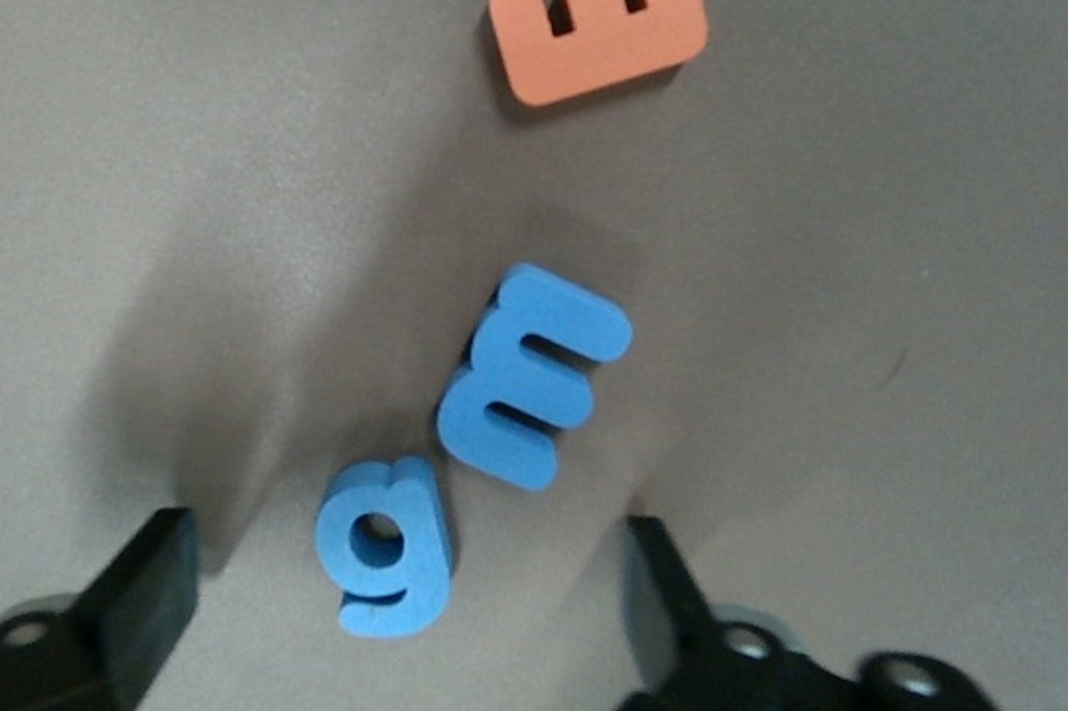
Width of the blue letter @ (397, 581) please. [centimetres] 2.4 centimetres
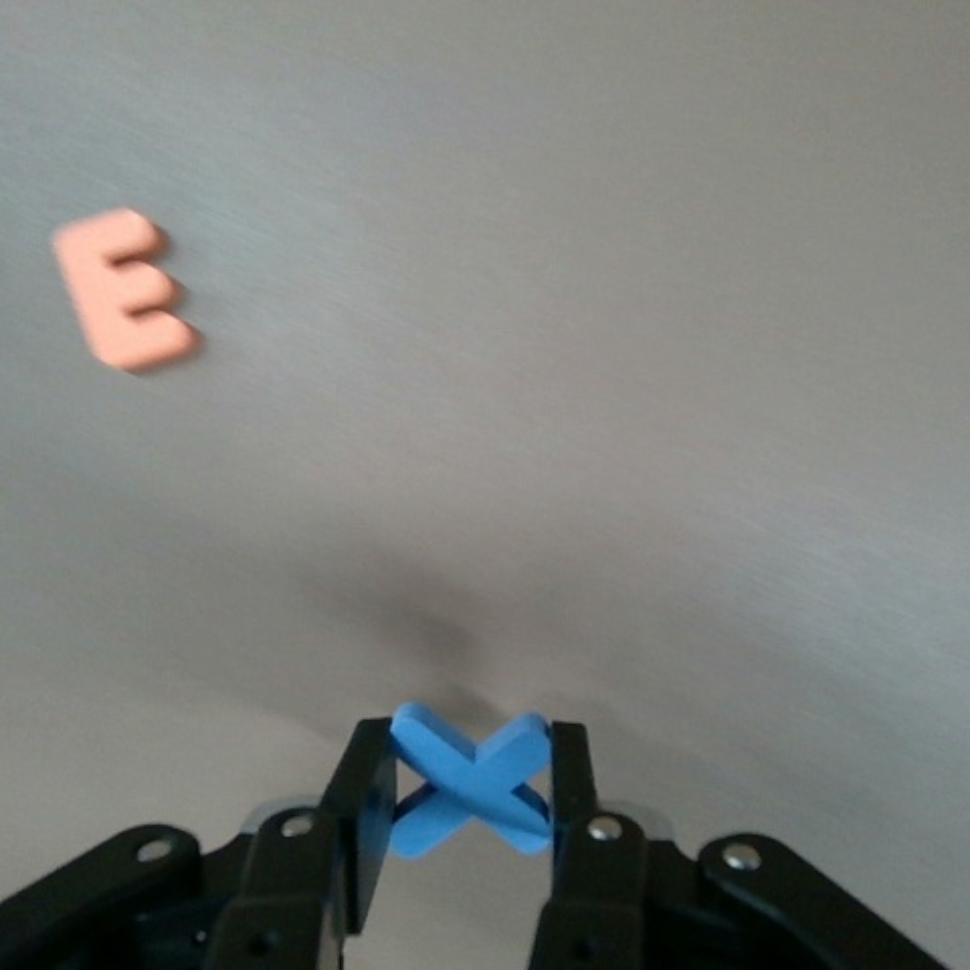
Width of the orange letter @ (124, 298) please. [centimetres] 2.1 centimetres
